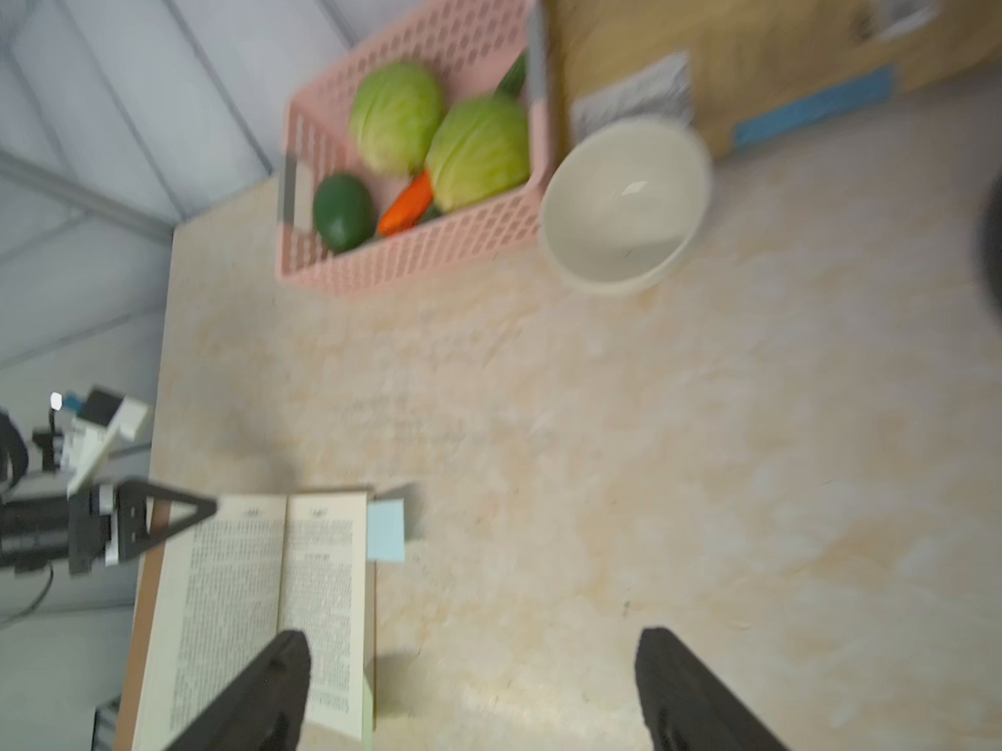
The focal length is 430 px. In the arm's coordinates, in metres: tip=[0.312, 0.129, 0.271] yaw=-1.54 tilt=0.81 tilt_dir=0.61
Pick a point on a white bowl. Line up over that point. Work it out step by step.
White bowl: pixel (629, 206)
Spot straight below the gripper: (658, 520)
Gap right in the image ≈ 0.000 m
Gap up in the image ≈ 0.217 m
Image right, in the arm's axes = (cos(yaw), sin(yaw)) = (cos(-1.54), sin(-1.54)) = (0.031, -1.000)
Image up, in the arm's axes = (-sin(yaw), cos(yaw)) = (1.000, 0.031)
Move = gap right × image right + gap up × image up = 0.000 × (0.031, -1.000) + 0.217 × (1.000, 0.031) = (0.217, 0.007) m
Target = tip + move = (0.312, 0.129) + (0.217, 0.007) = (0.529, 0.136) m
Length of the move = √(0.217² + 0.007²) = 0.217 m
Already lined up (within 0.02 m)? 0.217 ≥ 0.02, so no
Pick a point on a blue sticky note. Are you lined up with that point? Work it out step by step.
Blue sticky note: pixel (387, 532)
Spot straight below the gripper: (658, 520)
Gap right in the image ≈ -0.253 m
Gap up in the image ≈ -0.024 m
Image right, in the arm's axes = (cos(yaw), sin(yaw)) = (cos(-1.54), sin(-1.54)) = (0.031, -1.000)
Image up, in the arm's axes = (-sin(yaw), cos(yaw)) = (1.000, 0.031)
Move = gap right × image right + gap up × image up = -0.253 × (0.031, -1.000) + (-0.024) × (1.000, 0.031) = (-0.032, 0.252) m
Target = tip + move = (0.312, 0.129) + (-0.032, 0.252) = (0.280, 0.381) m
Length of the move = √((-0.032)² + 0.252²) = 0.254 m
Lined up (within 0.02 m)? 0.254 ≥ 0.02, so no
